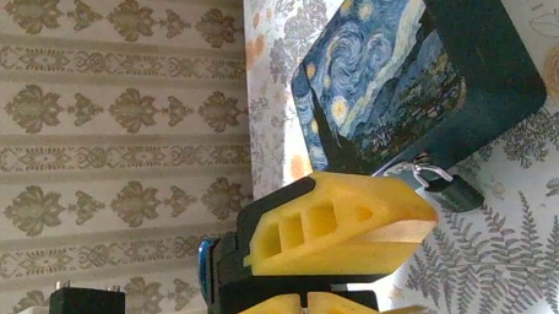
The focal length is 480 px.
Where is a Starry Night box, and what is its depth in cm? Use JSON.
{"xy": [417, 69], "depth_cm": 28.9}
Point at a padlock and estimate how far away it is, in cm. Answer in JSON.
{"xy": [441, 188], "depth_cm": 33.5}
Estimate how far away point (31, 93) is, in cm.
66.9
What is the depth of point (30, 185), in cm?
65.5
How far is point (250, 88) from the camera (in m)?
0.718
